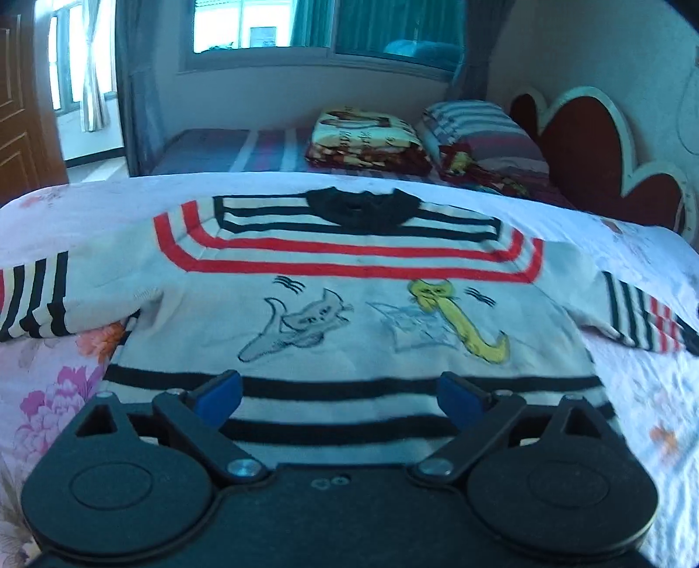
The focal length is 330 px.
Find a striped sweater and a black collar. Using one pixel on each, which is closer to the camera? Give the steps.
Striped sweater: at (338, 300), depth ≈ 28.9 cm
Black collar: at (365, 212), depth ≈ 40.1 cm
Compare the depths: 28.9 < 40.1
Closer: striped sweater
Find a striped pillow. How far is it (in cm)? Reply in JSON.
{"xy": [479, 127], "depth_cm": 122.4}
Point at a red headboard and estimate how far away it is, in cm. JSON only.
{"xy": [583, 139], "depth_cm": 109.0}
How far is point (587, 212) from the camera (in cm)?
115.8
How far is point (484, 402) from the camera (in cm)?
10.3
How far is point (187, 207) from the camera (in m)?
0.36
